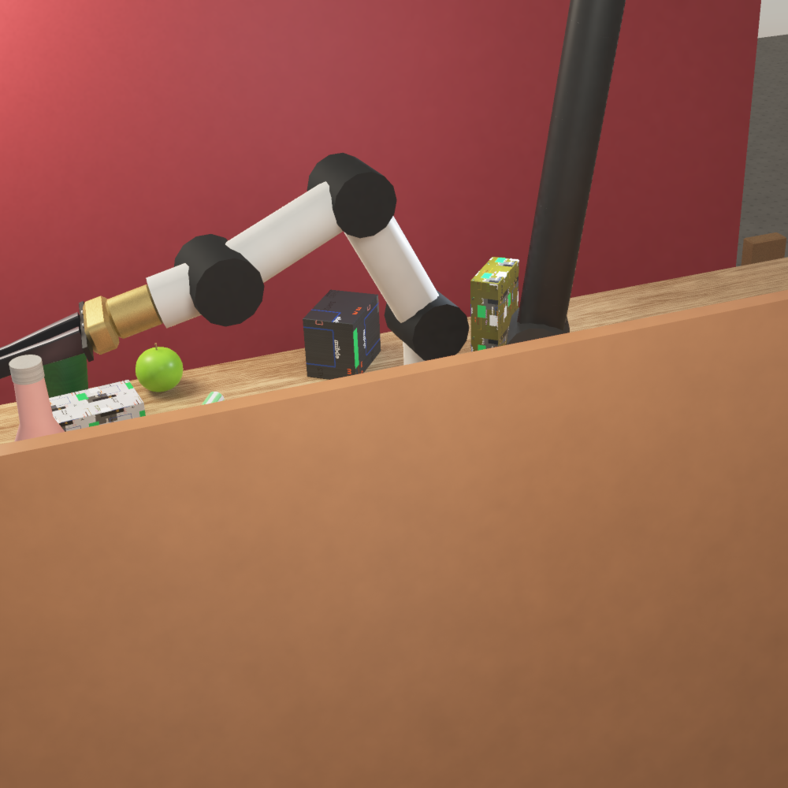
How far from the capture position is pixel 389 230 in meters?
1.444

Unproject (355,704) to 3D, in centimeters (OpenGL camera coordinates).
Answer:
(-3.9, -31.9, -129.8)

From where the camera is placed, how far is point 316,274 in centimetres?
225.4

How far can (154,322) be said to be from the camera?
4.402 feet

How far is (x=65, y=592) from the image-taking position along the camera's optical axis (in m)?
1.122

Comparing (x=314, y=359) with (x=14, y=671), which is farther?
(x=314, y=359)

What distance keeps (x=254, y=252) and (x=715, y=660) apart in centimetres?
70.2

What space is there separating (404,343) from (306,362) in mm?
282

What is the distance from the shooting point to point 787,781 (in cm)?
160.7

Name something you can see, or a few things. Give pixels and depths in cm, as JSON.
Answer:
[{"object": "box", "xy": [342, 334], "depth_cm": 175.9}]

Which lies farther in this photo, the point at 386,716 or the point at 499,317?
the point at 499,317

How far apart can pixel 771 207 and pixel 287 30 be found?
299.1 centimetres

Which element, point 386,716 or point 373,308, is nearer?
point 386,716

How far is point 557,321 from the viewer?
56.22 inches

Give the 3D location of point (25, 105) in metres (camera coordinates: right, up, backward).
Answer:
(-0.571, 0.448, -1.958)

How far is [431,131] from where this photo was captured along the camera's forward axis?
2212mm

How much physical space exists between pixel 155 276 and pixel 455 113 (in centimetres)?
101.5

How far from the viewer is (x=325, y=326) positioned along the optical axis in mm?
1762
